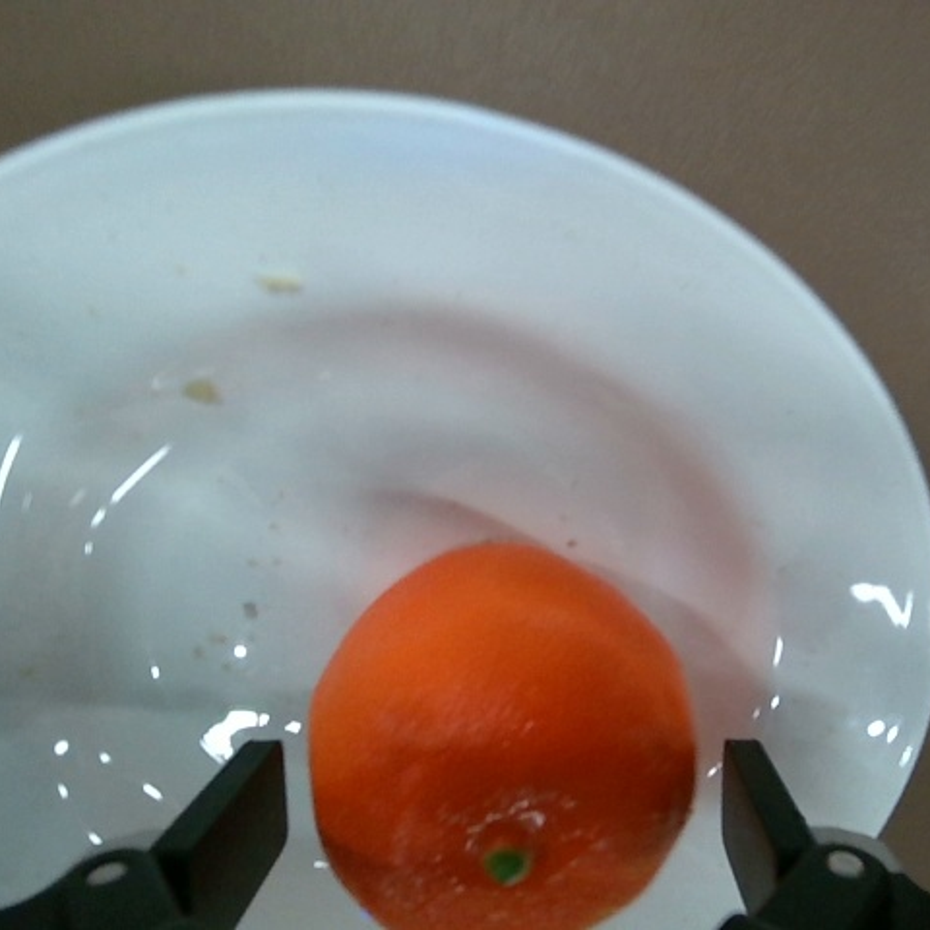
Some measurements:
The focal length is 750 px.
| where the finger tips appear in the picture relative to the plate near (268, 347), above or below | Below. |
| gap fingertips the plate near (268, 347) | 3.9 inches. |
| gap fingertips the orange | 1.8 inches. |
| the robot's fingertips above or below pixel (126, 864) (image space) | Above. |
